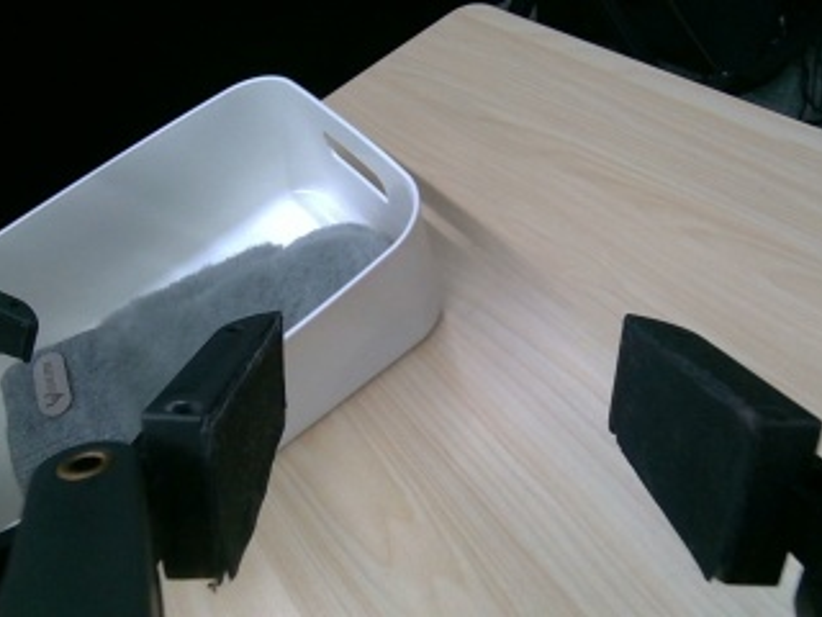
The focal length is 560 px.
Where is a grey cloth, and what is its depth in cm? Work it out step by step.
Location: (124, 356)
Edges: (9, 434), (388, 239)
Span in pixels = √((388 - 9)² + (434 - 239)²) = 426 px
Real span ≈ 22.1 cm
Depth = focal length × real span / span in pixels = 560 × 22.1 / 426 = 29.1 cm
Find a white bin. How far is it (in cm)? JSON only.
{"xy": [258, 173], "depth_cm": 41.1}
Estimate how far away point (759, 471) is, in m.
0.067
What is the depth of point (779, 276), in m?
0.301
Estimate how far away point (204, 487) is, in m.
0.068
